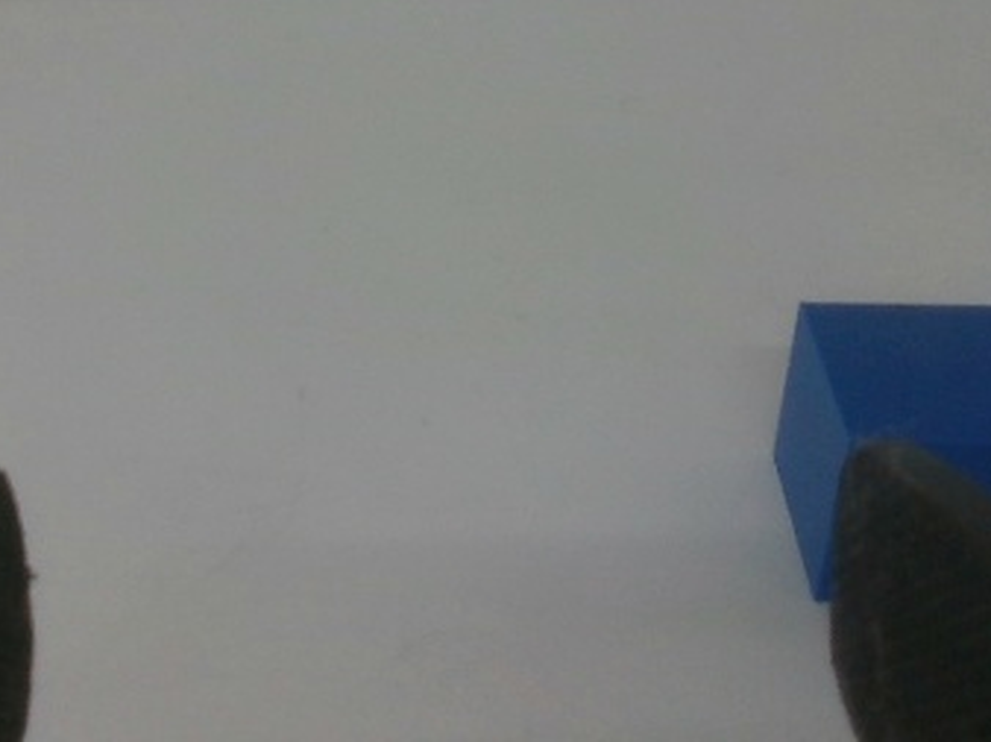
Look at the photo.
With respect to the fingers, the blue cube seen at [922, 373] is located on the right.
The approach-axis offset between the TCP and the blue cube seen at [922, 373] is 6.6 inches.
